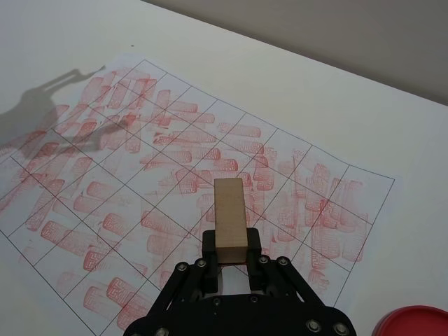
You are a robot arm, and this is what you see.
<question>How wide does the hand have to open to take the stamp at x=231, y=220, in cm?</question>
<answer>around 1.9 centimetres</answer>
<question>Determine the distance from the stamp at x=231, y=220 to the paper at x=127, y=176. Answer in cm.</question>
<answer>around 10.1 centimetres</answer>
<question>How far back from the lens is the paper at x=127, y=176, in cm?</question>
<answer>around 22.1 centimetres</answer>
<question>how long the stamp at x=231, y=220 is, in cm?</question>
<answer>around 5.4 centimetres</answer>
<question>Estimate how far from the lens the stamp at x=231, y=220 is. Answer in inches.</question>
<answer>around 6.6 inches</answer>
